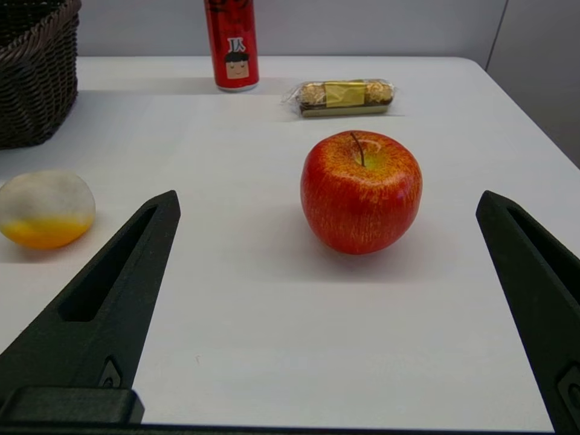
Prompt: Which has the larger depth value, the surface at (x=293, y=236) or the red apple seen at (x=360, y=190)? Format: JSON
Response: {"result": "surface at (x=293, y=236)"}

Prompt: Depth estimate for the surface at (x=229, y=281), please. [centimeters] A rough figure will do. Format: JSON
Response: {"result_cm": 28}

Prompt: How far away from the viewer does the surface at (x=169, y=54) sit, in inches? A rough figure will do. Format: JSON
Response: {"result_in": 24}

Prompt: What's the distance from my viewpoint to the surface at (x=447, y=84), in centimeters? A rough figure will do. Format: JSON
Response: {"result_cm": 51}

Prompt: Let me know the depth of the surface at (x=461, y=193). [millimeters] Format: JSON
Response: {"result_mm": 342}

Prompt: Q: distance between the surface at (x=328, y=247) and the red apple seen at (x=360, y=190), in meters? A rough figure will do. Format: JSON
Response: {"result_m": 0.07}

